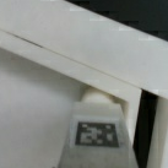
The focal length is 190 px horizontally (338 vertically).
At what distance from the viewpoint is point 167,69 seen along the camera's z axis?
124 mm

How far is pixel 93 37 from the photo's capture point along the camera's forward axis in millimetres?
126

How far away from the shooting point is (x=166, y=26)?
0.475 feet

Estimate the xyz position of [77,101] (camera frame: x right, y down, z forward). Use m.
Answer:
(-0.005, 0.008, 0.155)

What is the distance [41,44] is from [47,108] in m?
0.038

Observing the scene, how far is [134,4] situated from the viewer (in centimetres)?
14.6

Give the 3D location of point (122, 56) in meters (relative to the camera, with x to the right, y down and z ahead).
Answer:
(0.025, -0.010, 0.125)

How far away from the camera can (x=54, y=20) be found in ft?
0.418

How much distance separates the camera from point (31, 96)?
0.521ft

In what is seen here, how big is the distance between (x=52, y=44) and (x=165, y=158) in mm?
87

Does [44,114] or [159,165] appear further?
[44,114]

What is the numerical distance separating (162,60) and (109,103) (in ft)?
0.124

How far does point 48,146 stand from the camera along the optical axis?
0.161 metres

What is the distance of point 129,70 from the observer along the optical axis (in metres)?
0.126

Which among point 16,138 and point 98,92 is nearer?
point 98,92

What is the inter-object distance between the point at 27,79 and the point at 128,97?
8.1 centimetres

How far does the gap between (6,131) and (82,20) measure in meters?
0.087

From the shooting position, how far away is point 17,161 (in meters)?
0.165

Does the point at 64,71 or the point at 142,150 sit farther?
the point at 142,150

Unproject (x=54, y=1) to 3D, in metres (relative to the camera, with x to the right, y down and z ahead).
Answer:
(-0.019, -0.030, 0.126)
